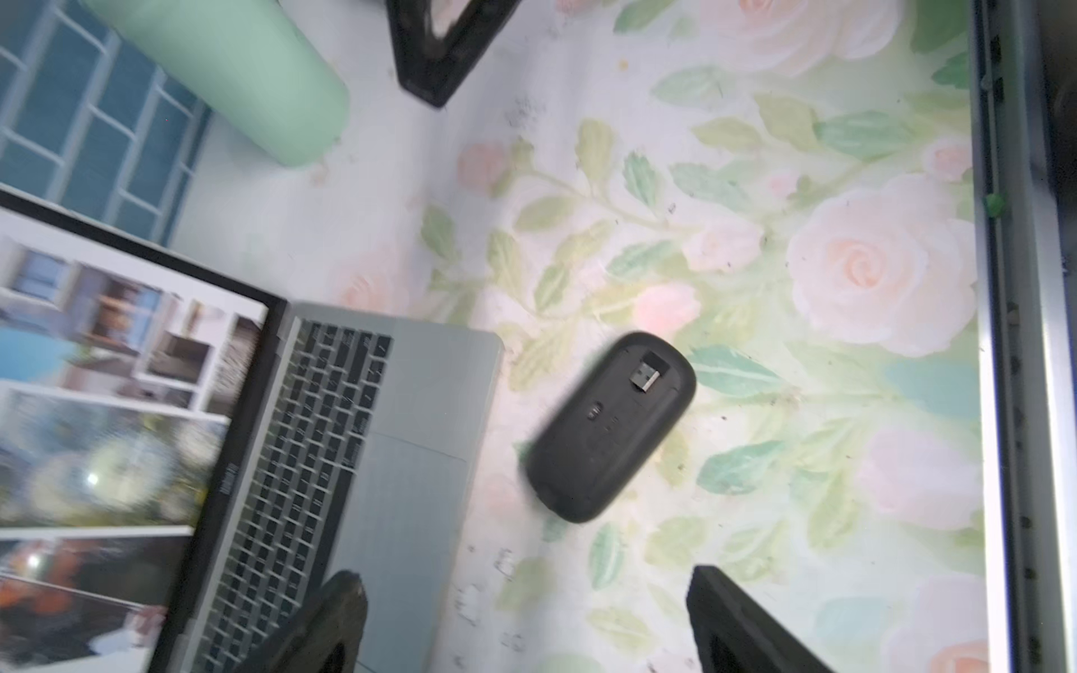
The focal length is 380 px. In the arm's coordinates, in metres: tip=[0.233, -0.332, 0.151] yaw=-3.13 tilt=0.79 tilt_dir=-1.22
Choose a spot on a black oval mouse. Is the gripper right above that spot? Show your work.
Black oval mouse: at (611, 425)
Spot straight below the gripper: (598, 516)
Gap right in the image ≈ 0.011 m
Gap up in the image ≈ 0.045 m
Image right, in the arm's axes = (cos(yaw), sin(yaw)) = (cos(-3.13), sin(-3.13)) = (-1.000, -0.012)
Image up, in the arm's axes = (-sin(yaw), cos(yaw)) = (0.012, -1.000)
Move = gap right × image right + gap up × image up = 0.011 × (-1.000, -0.012) + 0.045 × (0.012, -1.000) = (-0.010, -0.045) m
Goal = tip + move = (0.233, -0.332) + (-0.010, -0.045) = (0.223, -0.377) m
Distance to move = √((-0.010)² + (-0.045)²) = 0.046 m
Lined up (within 0.02 m)? 0.046 ≥ 0.02, so no
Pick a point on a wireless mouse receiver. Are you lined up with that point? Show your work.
Wireless mouse receiver: at (649, 376)
Spot straight below the gripper: (598, 516)
Gap right in the image ≈ 0.033 m
Gap up in the image ≈ 0.071 m
Image right, in the arm's axes = (cos(yaw), sin(yaw)) = (cos(-3.13), sin(-3.13)) = (-1.000, -0.012)
Image up, in the arm's axes = (-sin(yaw), cos(yaw)) = (0.012, -1.000)
Move = gap right × image right + gap up × image up = 0.033 × (-1.000, -0.012) + 0.071 × (0.012, -1.000) = (-0.032, -0.071) m
Goal = tip + move = (0.233, -0.332) + (-0.032, -0.071) = (0.201, -0.403) m
Distance to move = √((-0.032)² + (-0.071)²) = 0.078 m
Lined up (within 0.02 m)? 0.078 ≥ 0.02, so no
